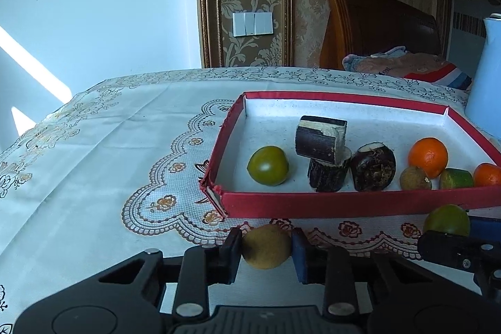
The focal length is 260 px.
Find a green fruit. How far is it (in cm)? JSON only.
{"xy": [268, 165], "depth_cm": 21.0}
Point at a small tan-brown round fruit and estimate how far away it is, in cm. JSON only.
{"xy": [266, 247], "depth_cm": 13.7}
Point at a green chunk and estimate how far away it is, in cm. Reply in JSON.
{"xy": [456, 178], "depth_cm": 18.3}
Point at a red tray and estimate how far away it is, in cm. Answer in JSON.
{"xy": [369, 206], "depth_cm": 18.0}
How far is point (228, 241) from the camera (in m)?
0.12
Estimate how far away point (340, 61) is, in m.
1.11
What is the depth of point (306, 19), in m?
1.04
